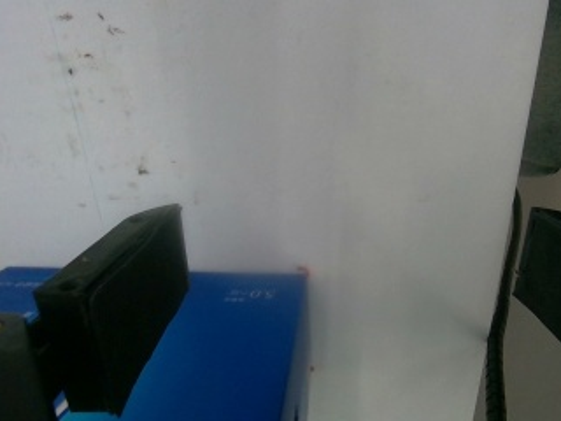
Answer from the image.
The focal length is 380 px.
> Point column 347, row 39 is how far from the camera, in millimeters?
That's 226 millimeters.
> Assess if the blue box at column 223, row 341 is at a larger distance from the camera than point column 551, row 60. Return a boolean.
False
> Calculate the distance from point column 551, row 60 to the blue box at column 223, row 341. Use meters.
0.354 meters
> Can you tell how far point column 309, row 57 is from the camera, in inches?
I'd estimate 9.2 inches.
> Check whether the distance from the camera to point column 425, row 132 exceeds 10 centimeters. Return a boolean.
True
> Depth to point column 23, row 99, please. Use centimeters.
Roughly 27.1 centimeters.
